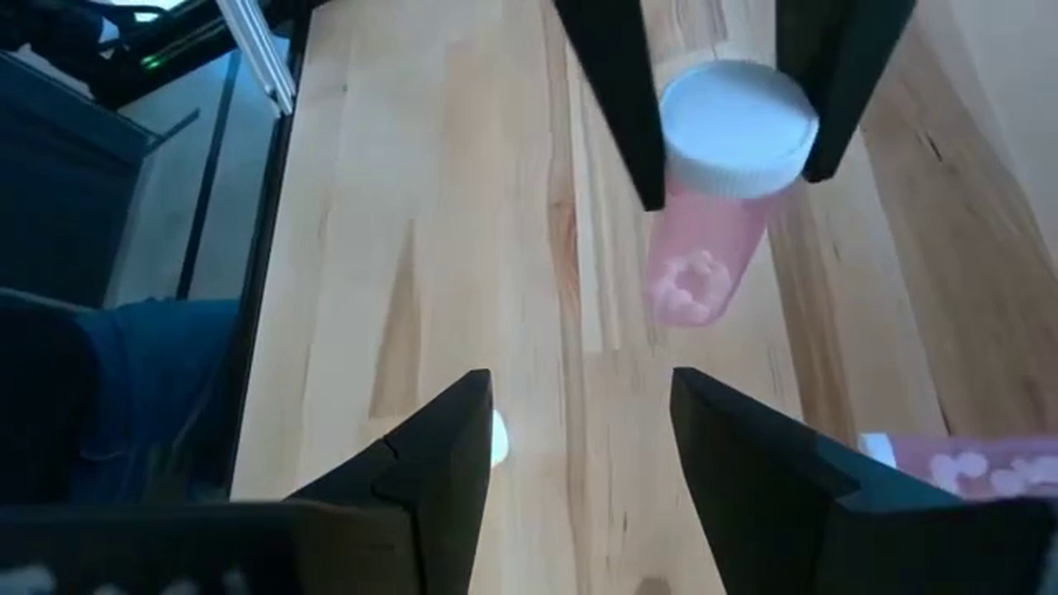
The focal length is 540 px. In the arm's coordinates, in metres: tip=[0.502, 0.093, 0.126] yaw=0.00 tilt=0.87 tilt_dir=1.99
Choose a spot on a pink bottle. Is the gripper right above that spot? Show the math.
Pink bottle: at (739, 121)
Spot straight below the gripper: (704, 459)
Gap right in the picture ≈ 0.037 m
Gap up in the picture ≈ 0.035 m
Picture right, in the arm's axes = (cos(yaw), sin(yaw)) = (cos(0.00), sin(0.00)) = (1.000, 0.000)
Picture up, in the arm's axes = (-sin(yaw), cos(yaw)) = (0.000, 1.000)
Move = gap right · picture right + gap up · picture up = 0.037 · (1.000, 0.000) + 0.035 · (0.000, 1.000) = (0.037, 0.035) m
New position = tip + move = (0.502, 0.093) + (0.037, 0.035) = (0.539, 0.128) m
Distance to move = √(0.037² + 0.035²) = 0.051 m
Lined up (within 0.02 m)? 0.051 ≥ 0.02, so no
